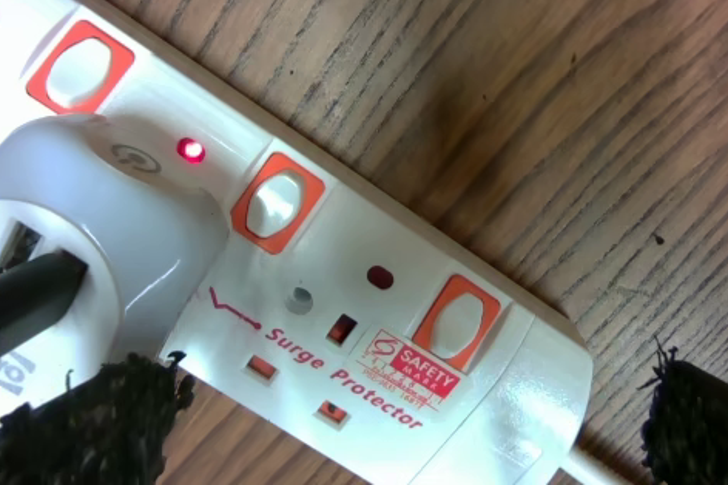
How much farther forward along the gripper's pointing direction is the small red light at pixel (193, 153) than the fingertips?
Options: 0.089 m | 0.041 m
0.041 m

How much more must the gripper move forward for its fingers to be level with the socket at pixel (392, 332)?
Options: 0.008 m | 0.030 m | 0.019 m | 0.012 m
0.030 m

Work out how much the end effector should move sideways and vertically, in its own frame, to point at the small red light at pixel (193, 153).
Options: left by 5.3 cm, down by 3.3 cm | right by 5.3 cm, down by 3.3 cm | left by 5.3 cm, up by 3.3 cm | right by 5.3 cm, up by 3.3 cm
left by 5.3 cm, up by 3.3 cm

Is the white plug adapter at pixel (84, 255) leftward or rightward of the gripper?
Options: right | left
left

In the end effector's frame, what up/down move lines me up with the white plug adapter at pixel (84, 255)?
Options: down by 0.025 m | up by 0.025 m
up by 0.025 m

